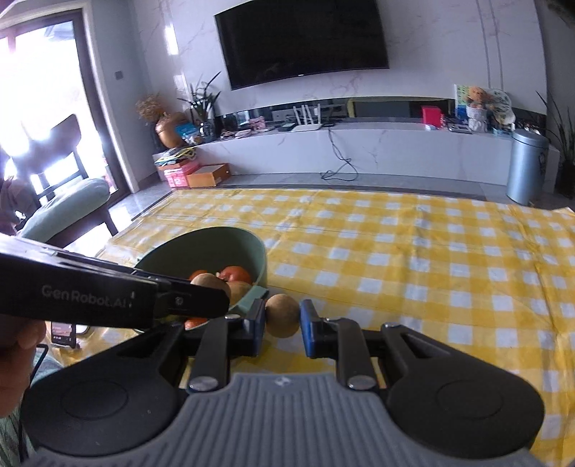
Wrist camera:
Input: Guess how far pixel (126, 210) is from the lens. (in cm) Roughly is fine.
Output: Depth: 214 cm.
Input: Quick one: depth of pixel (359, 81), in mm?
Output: That's 1539 mm.
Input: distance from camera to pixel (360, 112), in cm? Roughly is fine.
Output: 170 cm from the camera.
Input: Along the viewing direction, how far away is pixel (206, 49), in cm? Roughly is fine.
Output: It's roughly 178 cm from the lens.
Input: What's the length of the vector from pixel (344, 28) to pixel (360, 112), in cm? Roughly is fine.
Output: Around 63 cm.
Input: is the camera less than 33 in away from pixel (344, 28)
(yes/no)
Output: no
